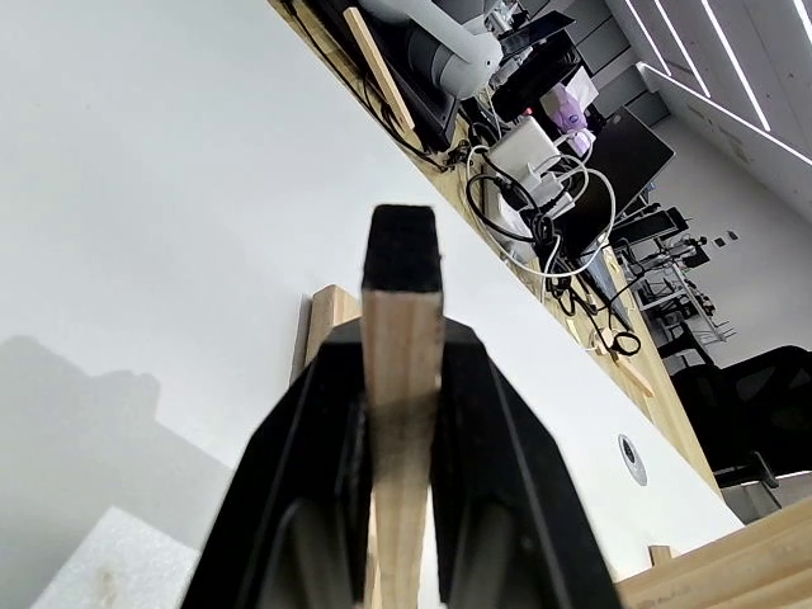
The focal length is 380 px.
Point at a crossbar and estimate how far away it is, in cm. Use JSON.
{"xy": [404, 382], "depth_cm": 6.3}
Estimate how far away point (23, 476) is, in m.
0.109
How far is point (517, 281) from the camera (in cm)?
48.5
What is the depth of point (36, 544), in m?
0.105
